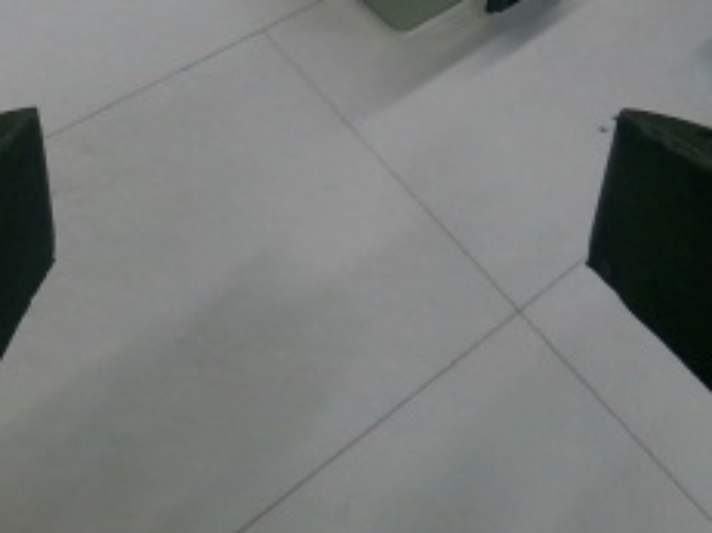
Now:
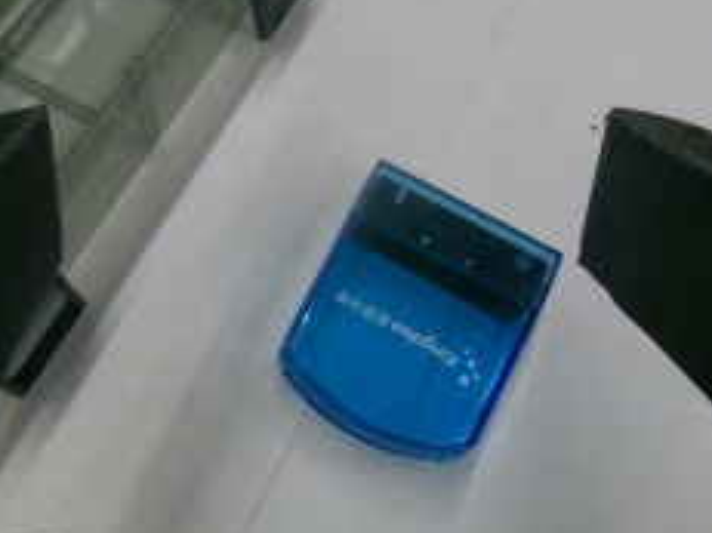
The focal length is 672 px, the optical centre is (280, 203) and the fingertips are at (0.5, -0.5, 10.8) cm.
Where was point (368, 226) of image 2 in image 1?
out of view
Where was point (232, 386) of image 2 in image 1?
[676, 86]
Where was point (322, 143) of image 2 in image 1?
out of view
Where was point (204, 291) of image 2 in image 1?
[661, 13]
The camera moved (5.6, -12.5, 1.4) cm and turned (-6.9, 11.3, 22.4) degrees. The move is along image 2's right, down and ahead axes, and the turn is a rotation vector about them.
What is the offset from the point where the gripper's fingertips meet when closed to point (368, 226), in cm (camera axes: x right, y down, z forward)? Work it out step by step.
Match in image 1: out of view, so can't triangulate
Depth ≈ 16.1 cm
Right of the camera = (x − centre x) × depth / focal length = (368 − 280) × 16.1 / 672 = 2.1 cm
Down from the camera = (y − centre y) × depth / focal length = (226 − 203) × 16.1 / 672 = 0.6 cm
Offset = (right, down, depth) − fingertips = (2.1, 0.6, 16.1) − (0.5, -0.5, 10.8) = (1.6, 1.1, 5.3) cm
Between the fingers? no
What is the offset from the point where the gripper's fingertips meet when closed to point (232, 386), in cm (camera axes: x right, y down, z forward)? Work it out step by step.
Match in image 1: (676, 86)
Lens distortion: small
Without the rotation = (676, 86) rotated by (6.9, -11.3, -22.4) degrees = (445, -98)
Disparity in y = -98 − 386 = -484 px
Pixels from centre = -98 − 203 = -301 px
Depth = (focal length × move down − pixels from centre × move ahead) / disparity = (672 × (-12.5) − (-301) × 1.4) / (-484) = (-8400 − (-421.4)) / (-484) = -7978.6 / (-484) = 16.5 cm
Right of the camera = (x − centre x) × depth / focal length = (232 − 280) × 16.5 / 672 = -1.2 cm
Down from the camera = (y − centre y) × depth / focal length = (386 − 203) × 16.5 / 672 = 4.5 cm
Offset = (right, down, depth) − fingertips = (-1.2, 4.5, 16.5) − (0.5, -0.5, 10.8) = (-1.7, 5.0, 5.7) cm
Between the fingers? no
